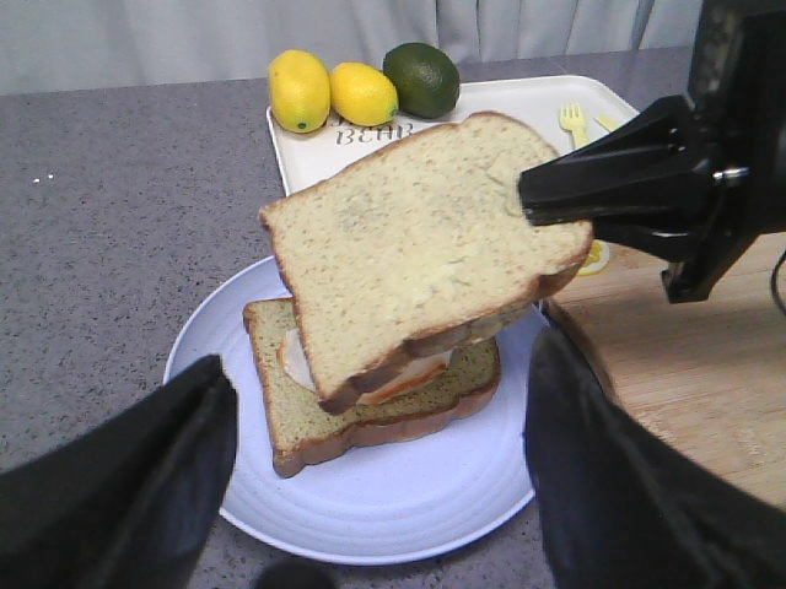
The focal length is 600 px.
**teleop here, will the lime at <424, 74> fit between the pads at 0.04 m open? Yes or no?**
No

